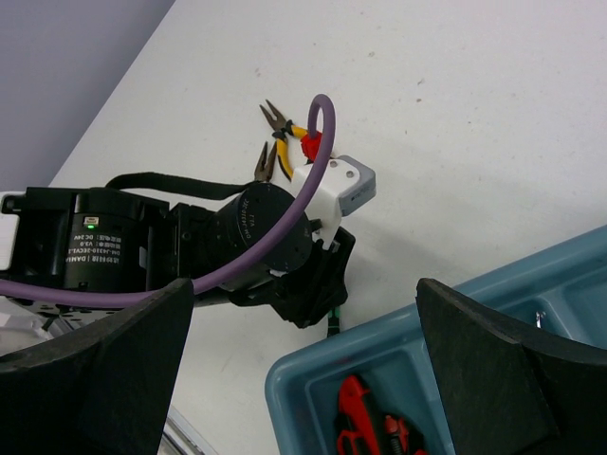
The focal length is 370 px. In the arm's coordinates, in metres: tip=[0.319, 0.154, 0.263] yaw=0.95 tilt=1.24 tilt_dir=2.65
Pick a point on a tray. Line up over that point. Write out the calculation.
Tray: at (285, 380)
Where the gripper would land: (385, 333)
Error right in the picture ≈ -0.091 m
Error up in the picture ≈ -0.036 m
Picture right, in the arm's axes = (cos(yaw), sin(yaw)) = (cos(0.95), sin(0.95)) = (0.582, 0.813)
Picture up, in the arm's axes = (-sin(yaw), cos(yaw)) = (-0.813, 0.582)
Move = error right × picture right + error up × picture up = -0.091 × (0.582, 0.813) + (-0.036) × (-0.813, 0.582) = (-0.024, -0.095) m
New position = tip + move = (0.319, 0.154) + (-0.024, -0.095) = (0.295, 0.059) m
Length of the move = √((-0.024)² + (-0.095)²) = 0.098 m
Already lined up (within 0.02 m)? 0.098 ≥ 0.02, so no
